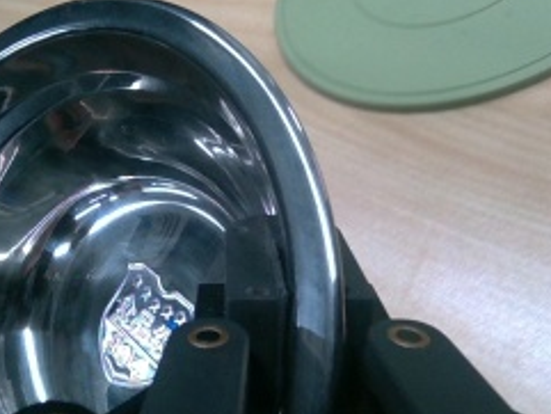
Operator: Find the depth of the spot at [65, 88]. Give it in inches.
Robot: It's 5.2 inches away.
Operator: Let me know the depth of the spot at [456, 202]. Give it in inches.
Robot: 7.0 inches.
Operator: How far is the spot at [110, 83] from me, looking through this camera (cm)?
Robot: The spot at [110, 83] sits about 12.7 centimetres away.
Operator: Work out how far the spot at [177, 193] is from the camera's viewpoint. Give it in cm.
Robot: 14.3 centimetres or so.
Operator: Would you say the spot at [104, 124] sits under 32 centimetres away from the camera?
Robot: yes
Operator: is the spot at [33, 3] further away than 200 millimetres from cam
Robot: yes
